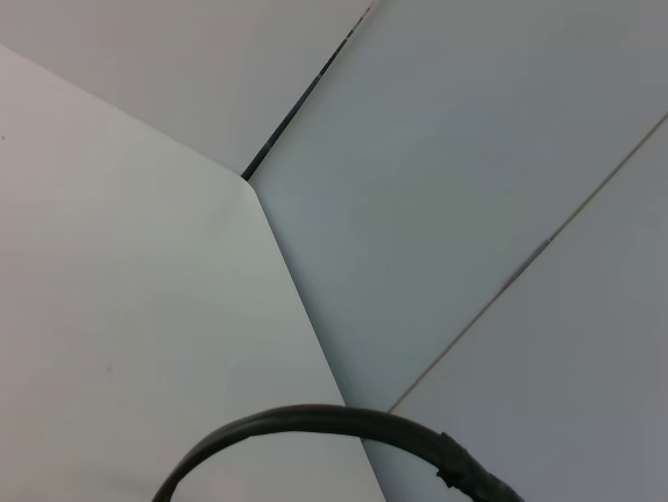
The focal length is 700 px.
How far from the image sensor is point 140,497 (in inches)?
13.75

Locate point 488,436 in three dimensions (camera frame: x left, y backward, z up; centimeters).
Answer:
(-10.2, -46.8, -12.3)

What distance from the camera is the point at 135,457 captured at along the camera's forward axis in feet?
1.21

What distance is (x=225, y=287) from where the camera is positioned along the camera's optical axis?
0.58 metres

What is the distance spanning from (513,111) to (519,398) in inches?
9.00

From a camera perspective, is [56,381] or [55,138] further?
[55,138]

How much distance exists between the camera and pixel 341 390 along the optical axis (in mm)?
594

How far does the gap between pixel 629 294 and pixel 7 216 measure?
1.289 feet

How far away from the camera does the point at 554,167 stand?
0.50 m

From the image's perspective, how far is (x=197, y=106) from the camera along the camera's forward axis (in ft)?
2.51

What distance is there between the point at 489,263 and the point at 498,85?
0.16 meters

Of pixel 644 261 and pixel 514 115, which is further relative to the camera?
pixel 514 115

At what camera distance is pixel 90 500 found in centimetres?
32.9

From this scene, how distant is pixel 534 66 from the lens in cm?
55.4

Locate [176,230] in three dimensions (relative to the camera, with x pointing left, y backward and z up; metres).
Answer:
(0.134, -0.605, 0.018)

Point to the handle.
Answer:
[319,421]

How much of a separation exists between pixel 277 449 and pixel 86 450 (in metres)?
0.14

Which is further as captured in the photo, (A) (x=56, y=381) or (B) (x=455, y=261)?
(B) (x=455, y=261)
